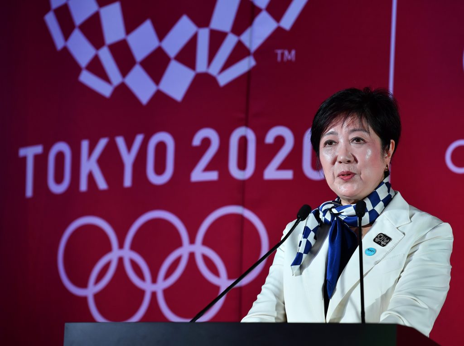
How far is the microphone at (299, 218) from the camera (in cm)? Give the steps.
Edge pixels: (309, 205), (194, 322)
Actual size across the view ≈ 33.0 cm
Apparent size = sqrt((309 - 194)^2 + (322 - 205)^2) = 164 px
Focal length ≈ 2480 px
Depth = focal length * actual size / apparent size = 2480 * 33.0 / 164 = 499.0 cm
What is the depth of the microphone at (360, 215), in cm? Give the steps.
Edge pixels: (362, 200), (362, 323)
Actual size across the view ≈ 24.5 cm
Apparent size = 323 - 200 = 123 px
Depth = focal length * actual size / apparent size = 2480 * 24.5 / 123 = 494.0 cm
